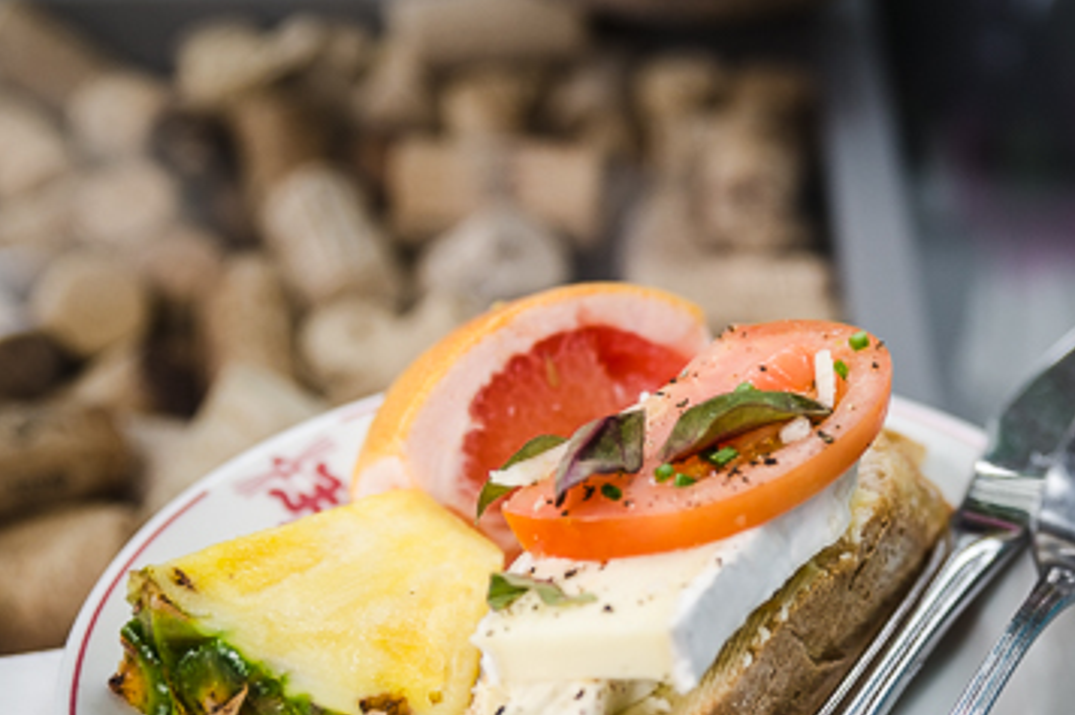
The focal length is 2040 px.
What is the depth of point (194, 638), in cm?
32.0
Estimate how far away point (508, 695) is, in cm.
31.0
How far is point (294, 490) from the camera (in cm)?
37.2
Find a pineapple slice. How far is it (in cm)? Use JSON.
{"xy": [318, 656], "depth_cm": 32.2}
